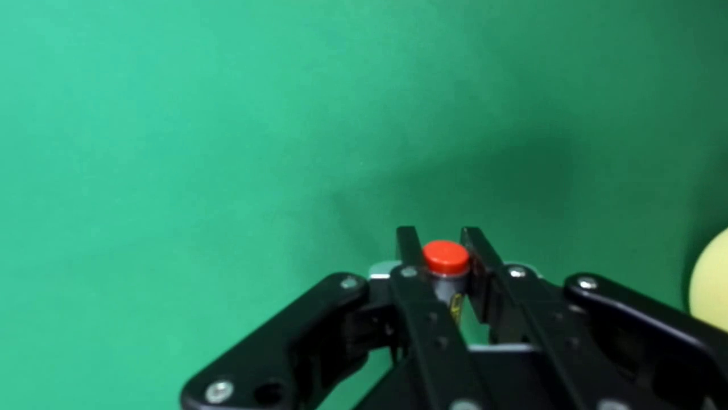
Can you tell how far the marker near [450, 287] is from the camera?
around 14.8 cm
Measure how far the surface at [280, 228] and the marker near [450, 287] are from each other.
around 10.2 cm
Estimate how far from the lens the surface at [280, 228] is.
around 21.6 cm
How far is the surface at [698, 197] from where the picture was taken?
around 21.7 cm
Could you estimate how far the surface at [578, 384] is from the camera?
around 7.5 cm
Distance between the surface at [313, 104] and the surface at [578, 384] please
around 18.0 cm
